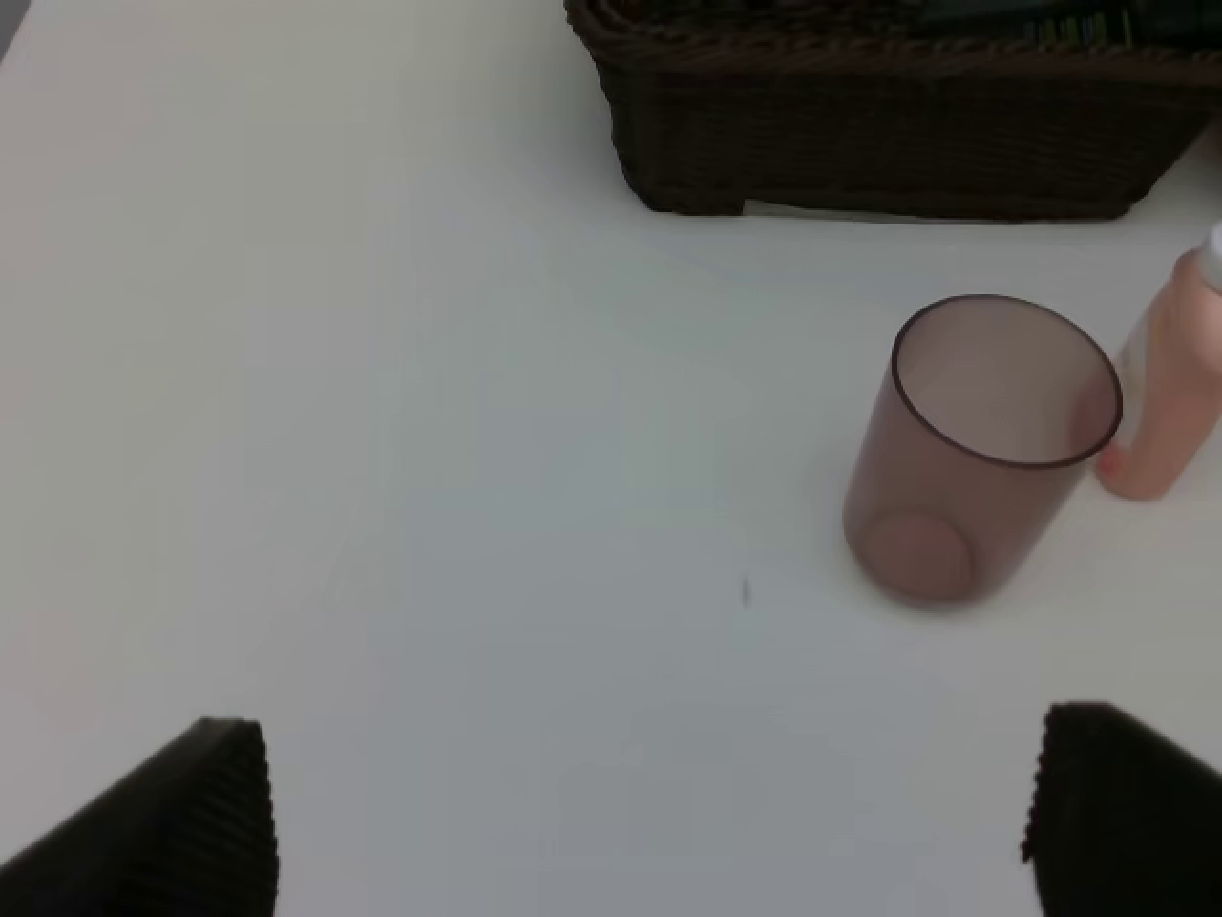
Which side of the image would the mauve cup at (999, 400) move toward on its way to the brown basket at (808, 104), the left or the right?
Left

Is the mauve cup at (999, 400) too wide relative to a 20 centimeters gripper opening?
No

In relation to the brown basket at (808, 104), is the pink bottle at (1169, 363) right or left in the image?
Right

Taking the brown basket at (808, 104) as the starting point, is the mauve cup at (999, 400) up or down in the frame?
Down

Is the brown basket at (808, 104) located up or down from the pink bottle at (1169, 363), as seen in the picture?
Up

